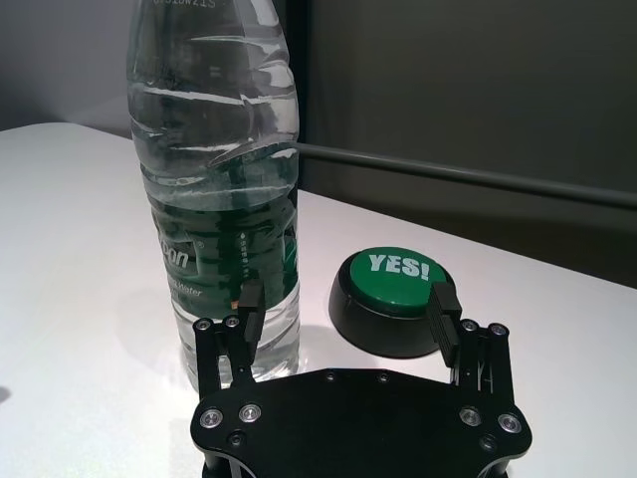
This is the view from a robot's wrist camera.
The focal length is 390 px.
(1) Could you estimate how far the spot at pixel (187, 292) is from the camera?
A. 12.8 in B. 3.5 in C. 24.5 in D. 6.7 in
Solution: D.
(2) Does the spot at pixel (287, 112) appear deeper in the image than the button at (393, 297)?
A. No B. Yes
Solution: A.
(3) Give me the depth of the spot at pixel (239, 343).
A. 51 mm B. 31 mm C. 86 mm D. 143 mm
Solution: D.
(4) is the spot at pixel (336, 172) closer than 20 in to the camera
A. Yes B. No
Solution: B.
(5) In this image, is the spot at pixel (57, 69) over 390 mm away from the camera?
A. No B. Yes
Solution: B.
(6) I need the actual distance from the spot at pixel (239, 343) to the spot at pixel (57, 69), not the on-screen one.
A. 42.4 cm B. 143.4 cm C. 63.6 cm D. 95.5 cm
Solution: C.
